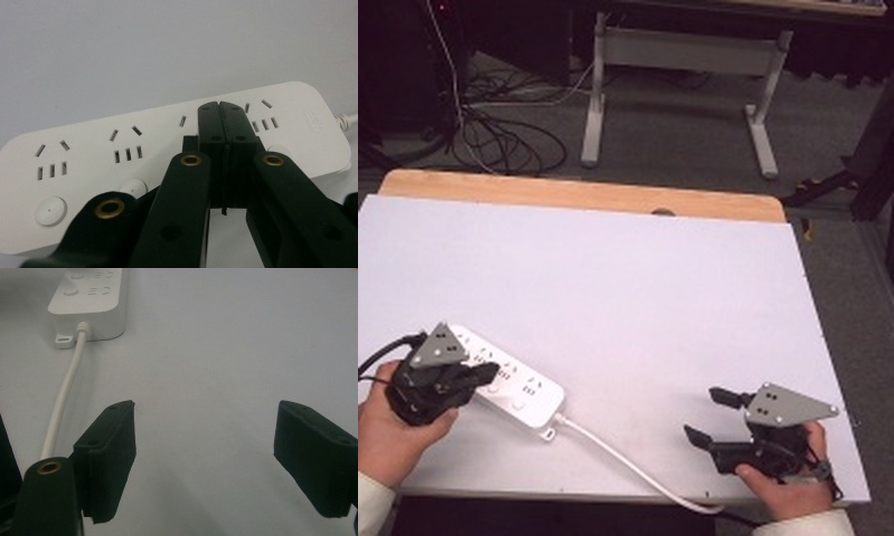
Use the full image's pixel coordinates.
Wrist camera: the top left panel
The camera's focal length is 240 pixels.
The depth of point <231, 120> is 10 cm.
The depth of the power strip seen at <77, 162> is 14 cm.
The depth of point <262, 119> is 15 cm.
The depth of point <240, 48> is 22 cm.
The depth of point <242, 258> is 14 cm.
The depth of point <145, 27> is 24 cm.
